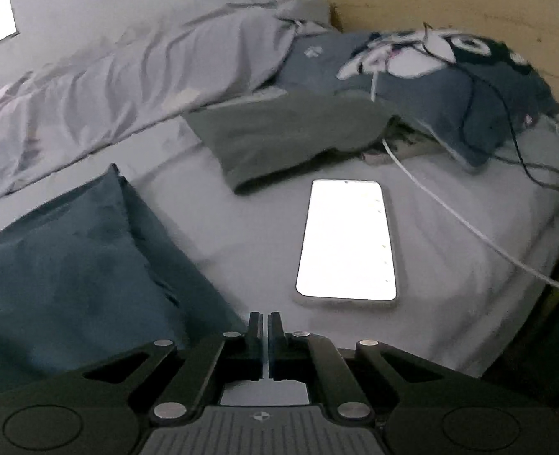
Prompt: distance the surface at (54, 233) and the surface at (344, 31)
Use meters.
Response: Around 1.014 m, point to point.

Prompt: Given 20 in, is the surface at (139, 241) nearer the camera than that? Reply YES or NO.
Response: YES

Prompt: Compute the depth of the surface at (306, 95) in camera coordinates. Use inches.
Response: Depth: 20.8 in.

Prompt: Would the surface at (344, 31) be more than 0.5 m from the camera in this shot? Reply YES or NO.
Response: YES

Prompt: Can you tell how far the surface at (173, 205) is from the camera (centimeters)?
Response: Somewhere near 35.4 cm.

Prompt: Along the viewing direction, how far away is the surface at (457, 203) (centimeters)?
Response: Around 30.5 cm.

